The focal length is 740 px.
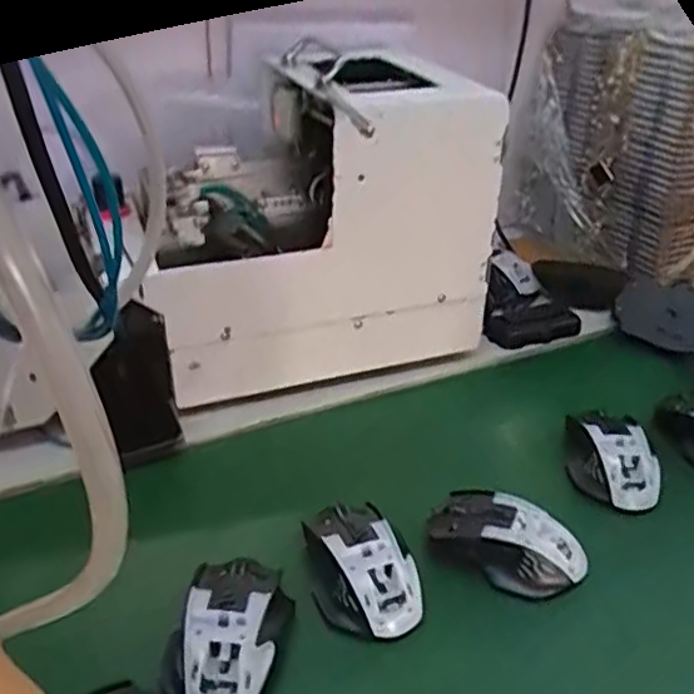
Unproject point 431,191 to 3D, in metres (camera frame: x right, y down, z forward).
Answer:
(0.077, -0.143, 0.678)

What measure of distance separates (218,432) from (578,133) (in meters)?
0.630

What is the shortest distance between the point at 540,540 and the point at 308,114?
1.472 ft

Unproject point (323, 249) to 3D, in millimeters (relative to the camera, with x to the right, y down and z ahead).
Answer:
(-21, -88, 668)

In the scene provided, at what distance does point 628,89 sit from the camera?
876mm

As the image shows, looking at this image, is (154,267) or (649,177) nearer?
(154,267)

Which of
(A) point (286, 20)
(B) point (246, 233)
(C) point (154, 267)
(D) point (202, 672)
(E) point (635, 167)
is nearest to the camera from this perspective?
(D) point (202, 672)

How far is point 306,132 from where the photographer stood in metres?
0.756

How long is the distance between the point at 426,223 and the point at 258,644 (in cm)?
40.2

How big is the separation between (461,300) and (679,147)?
322mm

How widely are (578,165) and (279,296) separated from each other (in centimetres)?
51.1

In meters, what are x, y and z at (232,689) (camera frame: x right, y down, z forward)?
(-0.071, 0.212, 0.459)

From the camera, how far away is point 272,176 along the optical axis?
775mm

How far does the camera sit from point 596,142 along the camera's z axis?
93.8 cm

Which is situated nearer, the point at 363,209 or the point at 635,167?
the point at 363,209

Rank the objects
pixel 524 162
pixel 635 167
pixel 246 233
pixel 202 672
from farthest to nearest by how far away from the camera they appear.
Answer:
pixel 524 162 → pixel 635 167 → pixel 246 233 → pixel 202 672

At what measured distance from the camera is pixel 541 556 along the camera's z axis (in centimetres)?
54.0

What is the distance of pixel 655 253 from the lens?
0.922m

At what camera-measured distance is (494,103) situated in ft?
2.124

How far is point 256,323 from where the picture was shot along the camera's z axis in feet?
2.212

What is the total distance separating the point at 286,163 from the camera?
77.4 centimetres

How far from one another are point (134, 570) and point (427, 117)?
1.465ft

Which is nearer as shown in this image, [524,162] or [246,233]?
[246,233]
